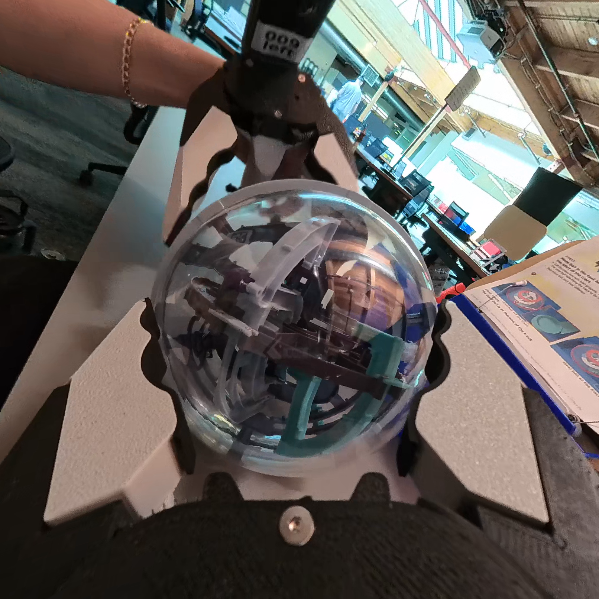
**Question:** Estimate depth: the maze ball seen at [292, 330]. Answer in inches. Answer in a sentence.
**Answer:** I'd say 4.6 inches.

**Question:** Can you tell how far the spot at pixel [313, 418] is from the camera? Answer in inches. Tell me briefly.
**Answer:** About 4.8 inches.

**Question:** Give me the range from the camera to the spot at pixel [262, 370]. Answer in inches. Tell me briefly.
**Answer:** About 4.7 inches.

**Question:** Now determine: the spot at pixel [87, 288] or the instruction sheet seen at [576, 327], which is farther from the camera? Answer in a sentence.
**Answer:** The instruction sheet seen at [576, 327] is the more distant one.

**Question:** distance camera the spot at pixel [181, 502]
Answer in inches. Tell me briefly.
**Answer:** About 6.0 inches.

